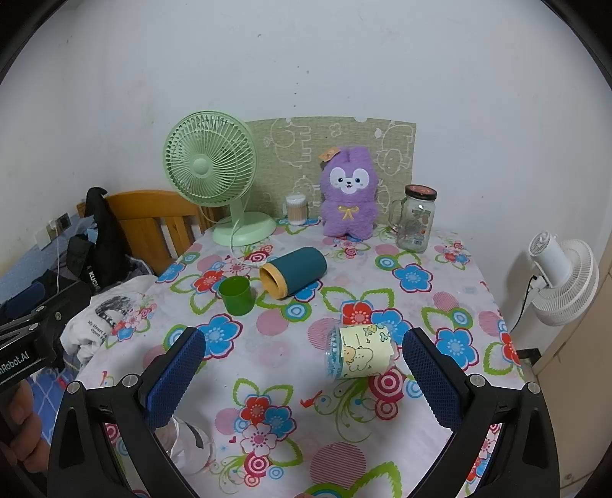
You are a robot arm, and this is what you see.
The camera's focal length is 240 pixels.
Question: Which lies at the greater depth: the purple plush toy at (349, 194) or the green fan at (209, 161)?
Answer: the purple plush toy

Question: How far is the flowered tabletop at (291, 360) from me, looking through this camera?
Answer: 29.6 centimeters

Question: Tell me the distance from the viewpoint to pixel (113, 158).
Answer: 65.1 centimeters

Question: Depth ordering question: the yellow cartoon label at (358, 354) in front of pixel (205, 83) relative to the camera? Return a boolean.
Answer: true

